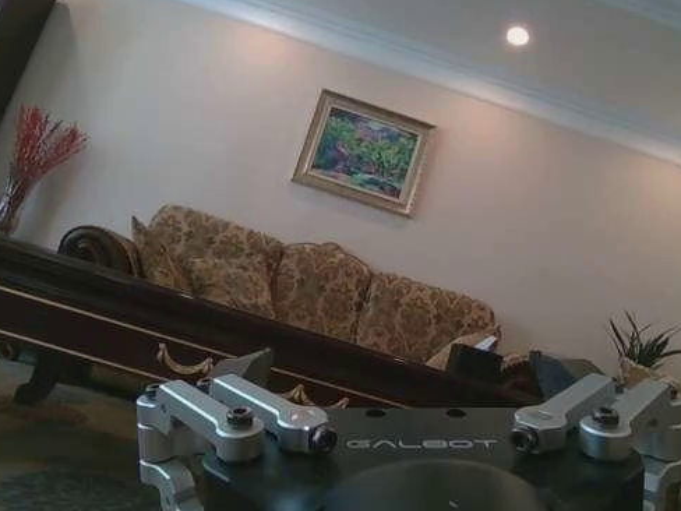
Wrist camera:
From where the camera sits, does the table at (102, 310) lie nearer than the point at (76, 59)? yes
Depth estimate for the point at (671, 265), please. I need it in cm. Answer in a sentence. The depth of the point at (671, 265) is 341.3 cm.
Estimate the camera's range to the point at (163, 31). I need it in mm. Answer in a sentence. The z-distance from the camera to the point at (163, 31) is 3469 mm.
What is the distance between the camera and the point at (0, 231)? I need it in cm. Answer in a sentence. Looking through the camera, the point at (0, 231) is about 296.3 cm away.
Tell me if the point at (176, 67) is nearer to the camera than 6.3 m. yes
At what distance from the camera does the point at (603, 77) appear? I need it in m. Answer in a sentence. The z-distance from the camera to the point at (603, 77) is 3.185 m.
